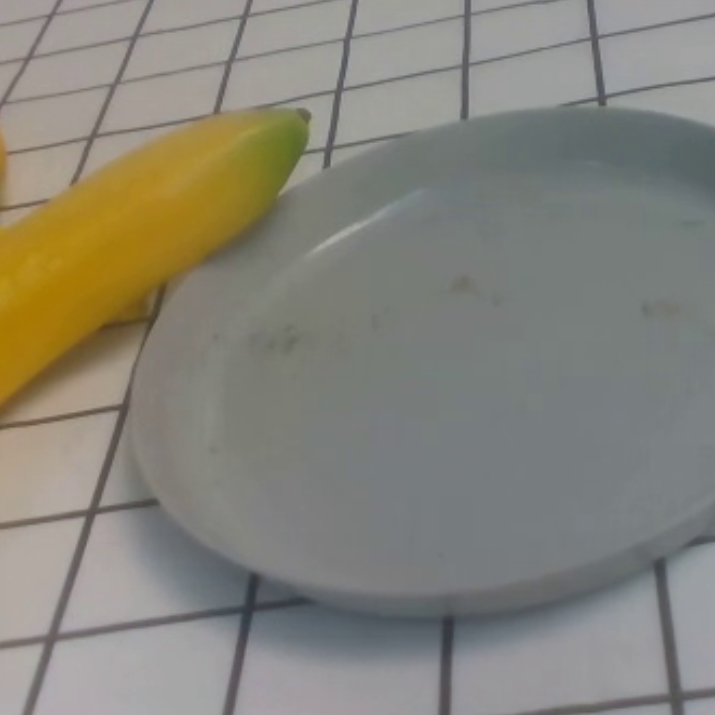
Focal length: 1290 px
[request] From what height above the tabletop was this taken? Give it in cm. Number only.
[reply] 22.2
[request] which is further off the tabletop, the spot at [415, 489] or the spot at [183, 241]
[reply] spot at [183, 241]
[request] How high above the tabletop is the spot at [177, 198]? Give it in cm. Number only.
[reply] 3.6
